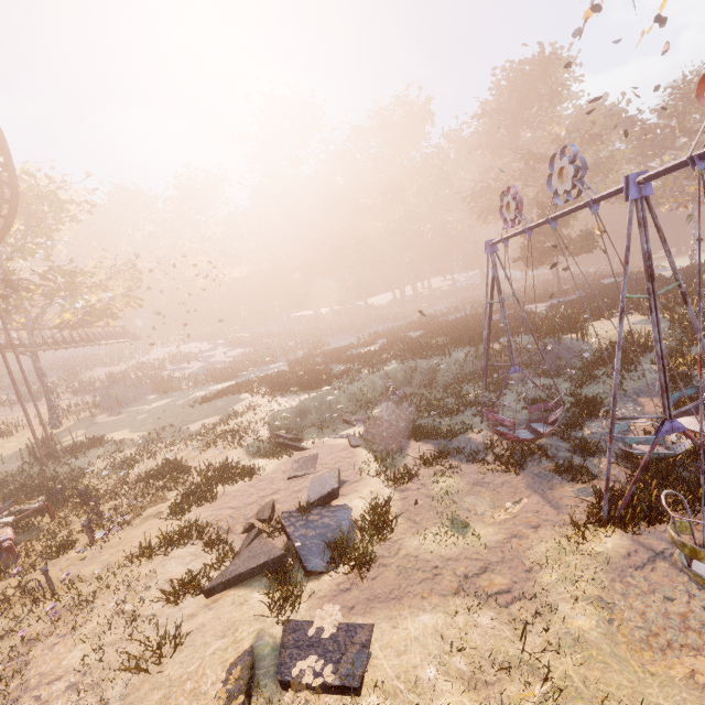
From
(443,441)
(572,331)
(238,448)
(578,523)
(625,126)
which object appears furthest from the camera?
(625,126)

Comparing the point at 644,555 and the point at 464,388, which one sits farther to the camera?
the point at 464,388

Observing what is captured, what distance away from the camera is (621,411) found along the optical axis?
1134 centimetres

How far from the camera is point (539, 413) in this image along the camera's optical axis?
12.4 meters

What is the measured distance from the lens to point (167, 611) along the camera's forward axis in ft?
24.1

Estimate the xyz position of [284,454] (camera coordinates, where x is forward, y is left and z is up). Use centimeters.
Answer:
(1455, 280, -420)

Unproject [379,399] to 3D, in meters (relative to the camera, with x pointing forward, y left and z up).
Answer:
(18.88, -1.45, -2.51)

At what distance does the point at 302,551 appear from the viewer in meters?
7.96

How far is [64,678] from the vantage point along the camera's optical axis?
6043 mm

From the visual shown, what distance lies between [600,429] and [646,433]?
1.38 metres

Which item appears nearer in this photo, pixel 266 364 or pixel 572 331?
pixel 572 331

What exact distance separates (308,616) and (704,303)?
19.0m

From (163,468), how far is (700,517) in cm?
1676

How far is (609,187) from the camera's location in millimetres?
42562

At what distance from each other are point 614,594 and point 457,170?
71872mm

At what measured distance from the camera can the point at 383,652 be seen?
17.9 ft

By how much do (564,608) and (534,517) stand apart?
7.37 feet

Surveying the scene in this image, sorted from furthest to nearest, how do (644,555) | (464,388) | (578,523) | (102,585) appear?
(464,388)
(102,585)
(578,523)
(644,555)

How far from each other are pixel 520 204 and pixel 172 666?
1265 cm

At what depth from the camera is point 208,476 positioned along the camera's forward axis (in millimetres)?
13625

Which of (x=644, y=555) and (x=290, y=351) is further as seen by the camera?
(x=290, y=351)

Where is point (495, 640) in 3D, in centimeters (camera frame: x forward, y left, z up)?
(521, -211, -426)

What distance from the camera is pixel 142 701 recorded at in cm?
562
